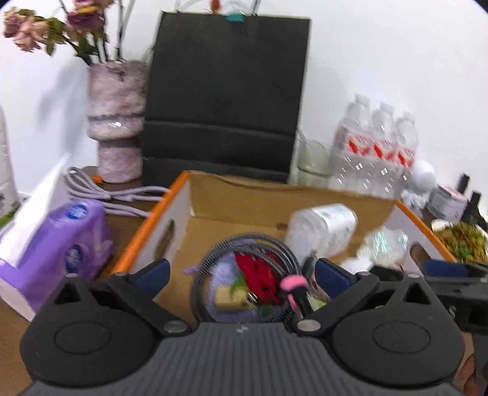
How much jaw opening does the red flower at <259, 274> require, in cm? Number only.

2.3

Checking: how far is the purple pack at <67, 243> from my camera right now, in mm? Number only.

154

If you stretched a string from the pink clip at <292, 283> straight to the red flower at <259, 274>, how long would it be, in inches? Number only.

1.0

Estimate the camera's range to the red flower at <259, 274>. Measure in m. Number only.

0.163

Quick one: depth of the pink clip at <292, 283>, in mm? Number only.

150

